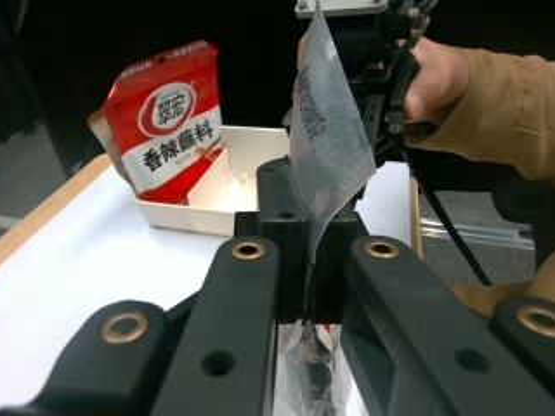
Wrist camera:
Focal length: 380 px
- farther of the spot at (262, 243) and the spot at (519, 104): spot at (519, 104)
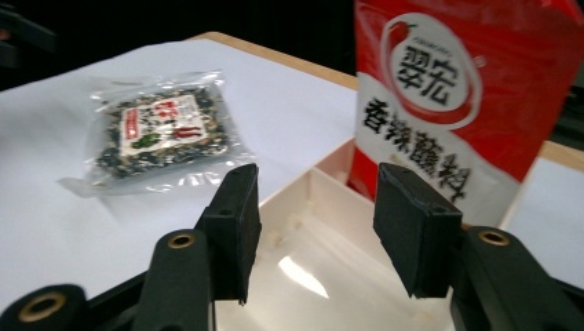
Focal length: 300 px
- farther of the spot at (379, 224) and the spot at (431, 222): spot at (379, 224)
